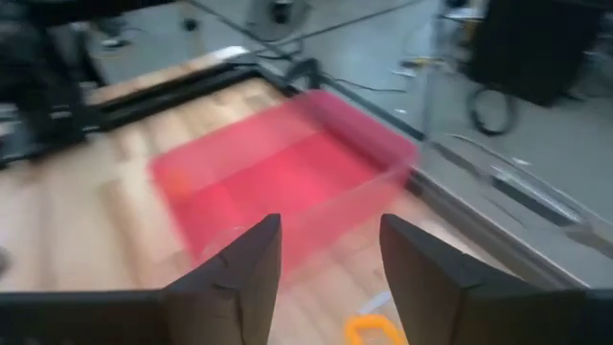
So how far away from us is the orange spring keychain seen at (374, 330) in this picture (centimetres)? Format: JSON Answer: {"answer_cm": 26.5}
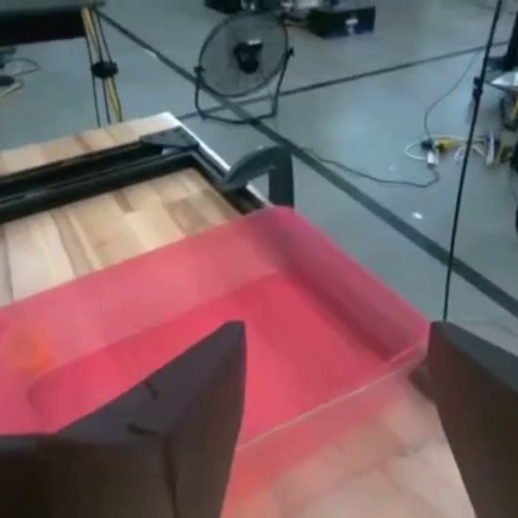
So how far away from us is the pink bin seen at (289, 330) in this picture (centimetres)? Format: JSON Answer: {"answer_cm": 38.8}
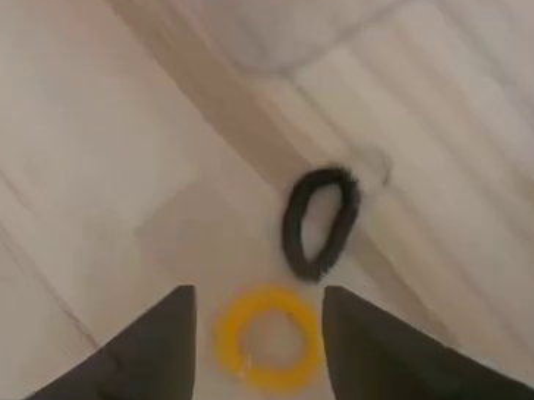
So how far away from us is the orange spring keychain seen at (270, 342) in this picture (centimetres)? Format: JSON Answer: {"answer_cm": 23.5}
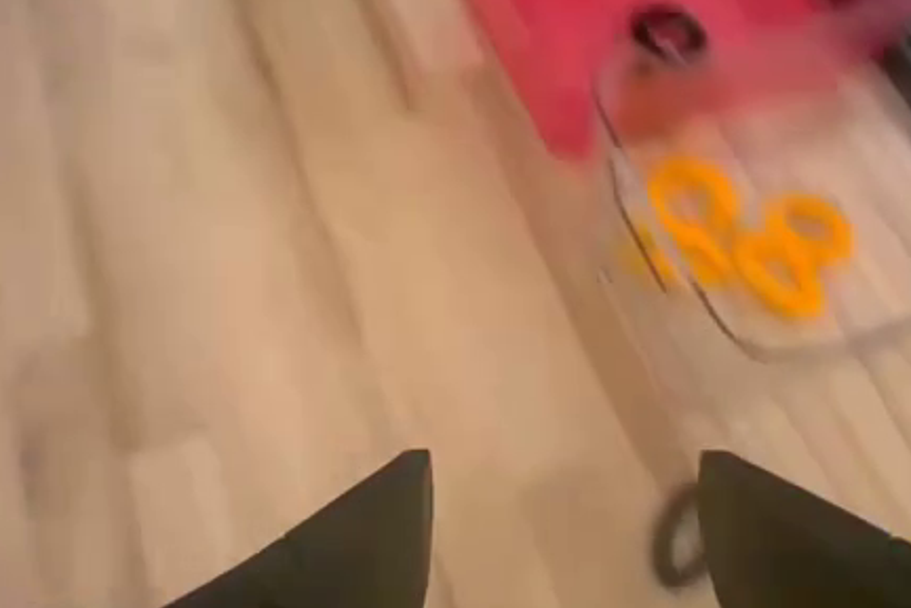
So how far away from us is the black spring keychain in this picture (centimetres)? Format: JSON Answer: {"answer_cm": 34.2}
